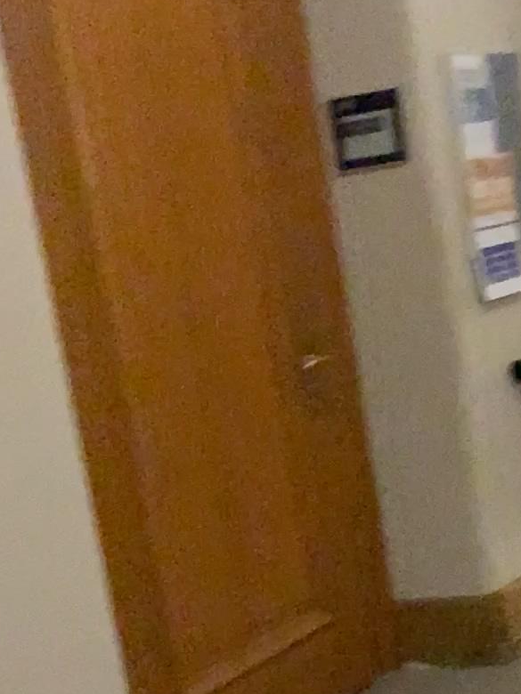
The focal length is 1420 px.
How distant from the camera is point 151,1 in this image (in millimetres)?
3720

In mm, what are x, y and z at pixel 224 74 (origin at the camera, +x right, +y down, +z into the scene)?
(-93, -744, 3966)

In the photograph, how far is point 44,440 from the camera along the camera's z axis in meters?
2.87

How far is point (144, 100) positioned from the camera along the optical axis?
3.67 meters

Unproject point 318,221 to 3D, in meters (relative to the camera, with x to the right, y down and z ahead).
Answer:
(0.17, -0.37, 4.24)

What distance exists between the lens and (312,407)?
4.17m

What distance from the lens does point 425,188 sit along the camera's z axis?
4.19m

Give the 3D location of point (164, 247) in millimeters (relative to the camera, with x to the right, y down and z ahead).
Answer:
(-243, -252, 3700)

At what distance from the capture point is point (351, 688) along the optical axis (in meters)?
4.23

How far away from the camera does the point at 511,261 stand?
180 inches

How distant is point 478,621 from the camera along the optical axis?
425 cm

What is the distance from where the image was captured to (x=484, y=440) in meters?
4.31
